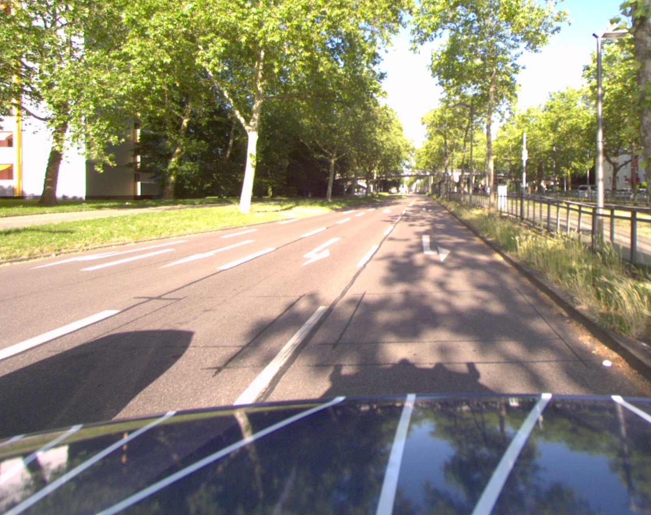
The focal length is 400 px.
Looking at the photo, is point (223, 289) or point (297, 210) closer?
point (223, 289)

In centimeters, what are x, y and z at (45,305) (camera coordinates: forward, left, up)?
(778, 435, -68)

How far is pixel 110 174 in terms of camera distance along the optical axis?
1677 inches

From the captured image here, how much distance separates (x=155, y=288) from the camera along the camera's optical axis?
8.54 meters

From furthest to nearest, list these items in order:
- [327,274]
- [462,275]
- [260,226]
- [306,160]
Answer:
[306,160] → [260,226] → [327,274] → [462,275]

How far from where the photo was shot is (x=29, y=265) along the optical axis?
11874 mm

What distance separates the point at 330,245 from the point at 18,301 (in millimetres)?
7262

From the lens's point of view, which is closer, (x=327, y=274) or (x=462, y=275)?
(x=462, y=275)

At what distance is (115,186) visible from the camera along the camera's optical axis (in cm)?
4331

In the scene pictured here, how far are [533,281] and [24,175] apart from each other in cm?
4524

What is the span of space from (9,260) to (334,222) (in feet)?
43.0

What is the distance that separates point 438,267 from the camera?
331 inches

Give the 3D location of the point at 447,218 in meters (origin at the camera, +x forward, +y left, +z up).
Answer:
(20.71, -6.60, 2.00)

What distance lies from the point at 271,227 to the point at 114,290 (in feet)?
39.7

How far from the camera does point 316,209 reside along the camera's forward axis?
32.0 m

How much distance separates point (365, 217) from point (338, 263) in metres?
15.5

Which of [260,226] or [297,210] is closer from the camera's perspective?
[260,226]

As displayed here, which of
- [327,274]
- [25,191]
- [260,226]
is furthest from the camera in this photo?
[25,191]

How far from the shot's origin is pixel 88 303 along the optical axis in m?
7.71

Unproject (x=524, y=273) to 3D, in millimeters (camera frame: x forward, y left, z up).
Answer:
(6636, -3515, -322)

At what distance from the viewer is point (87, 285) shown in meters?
9.28

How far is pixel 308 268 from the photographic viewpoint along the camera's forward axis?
370 inches

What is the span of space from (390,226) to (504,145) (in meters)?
48.4
